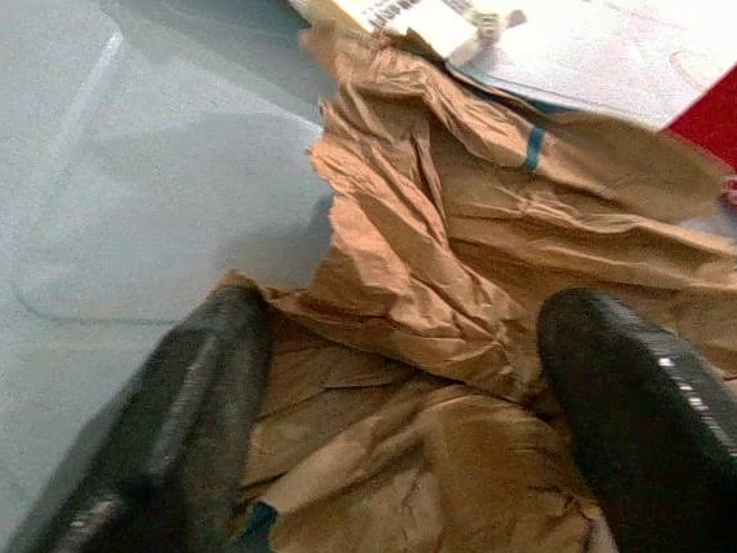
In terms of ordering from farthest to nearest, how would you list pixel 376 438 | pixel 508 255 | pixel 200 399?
1. pixel 508 255
2. pixel 376 438
3. pixel 200 399

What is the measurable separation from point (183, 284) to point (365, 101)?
0.223 feet

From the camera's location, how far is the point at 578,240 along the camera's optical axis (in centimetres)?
11.8

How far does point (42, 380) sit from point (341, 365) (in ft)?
0.170

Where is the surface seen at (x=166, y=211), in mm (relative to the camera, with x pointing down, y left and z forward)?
(-14, 44, 113)

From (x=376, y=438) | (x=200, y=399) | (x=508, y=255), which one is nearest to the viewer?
(x=200, y=399)

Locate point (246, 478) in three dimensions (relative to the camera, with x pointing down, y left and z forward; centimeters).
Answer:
(3.7, 2.2, 9.5)

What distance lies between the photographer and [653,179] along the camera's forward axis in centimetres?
13.3

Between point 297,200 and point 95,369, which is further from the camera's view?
point 297,200

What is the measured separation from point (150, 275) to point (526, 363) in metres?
0.083

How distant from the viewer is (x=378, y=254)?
10.0cm

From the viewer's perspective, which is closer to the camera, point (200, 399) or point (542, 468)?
point (200, 399)

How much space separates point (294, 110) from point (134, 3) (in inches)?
2.14

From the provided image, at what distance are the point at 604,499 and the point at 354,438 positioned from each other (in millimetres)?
42

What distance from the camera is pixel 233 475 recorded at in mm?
75

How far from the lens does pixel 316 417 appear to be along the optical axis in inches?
3.89

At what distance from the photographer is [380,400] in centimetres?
9.4

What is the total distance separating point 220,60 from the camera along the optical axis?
0.137 meters

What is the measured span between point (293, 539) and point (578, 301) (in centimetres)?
6.3

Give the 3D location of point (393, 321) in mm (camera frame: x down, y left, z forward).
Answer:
(8, -4, 93)

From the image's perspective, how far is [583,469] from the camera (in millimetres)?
92

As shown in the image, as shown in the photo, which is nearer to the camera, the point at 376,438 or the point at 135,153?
the point at 376,438

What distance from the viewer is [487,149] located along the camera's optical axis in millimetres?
130
